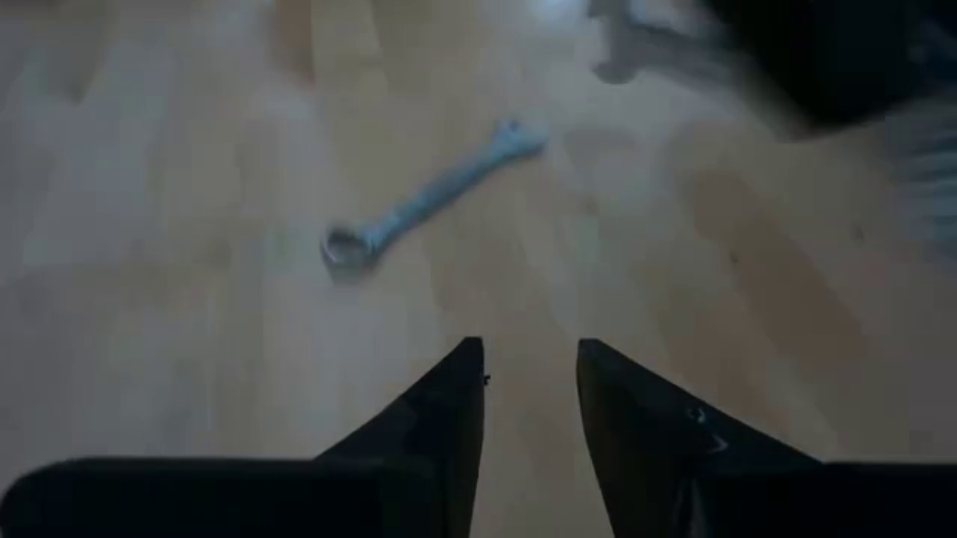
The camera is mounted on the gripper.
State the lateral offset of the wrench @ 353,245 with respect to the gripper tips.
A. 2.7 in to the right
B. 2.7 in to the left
B.
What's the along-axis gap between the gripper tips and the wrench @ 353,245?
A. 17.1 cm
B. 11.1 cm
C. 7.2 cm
B.
